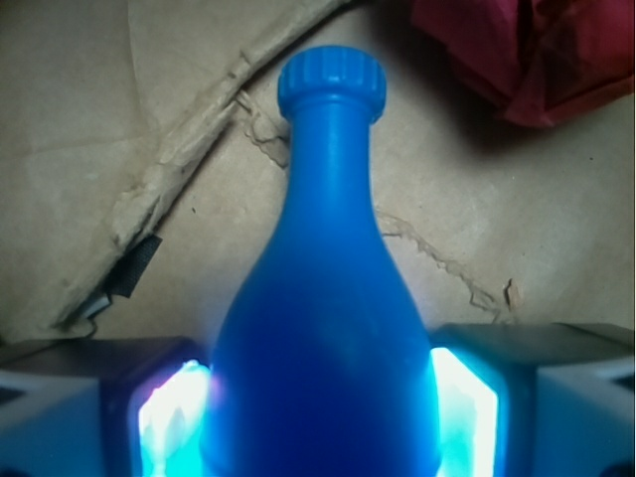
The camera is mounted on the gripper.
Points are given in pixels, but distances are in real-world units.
> Judging from the image, how far is pixel x=528, y=246 from pixel x=506, y=302?
13 mm
> How far away does pixel x=601, y=145 sit from the point where this was shot?
67 mm
> At what distance from the camera does pixel x=255, y=213 appear?
65 mm
> So how far away from us is pixel x=408, y=223 in this picture?
65 mm
> If you measured straight from pixel x=157, y=273 to pixel x=408, y=223 with a ruler, what would you get?
50 mm
> What's the camera depth reading for pixel x=157, y=273?
63 mm
> In this image, is pixel x=49, y=132 over 90 mm away from the camera?
No
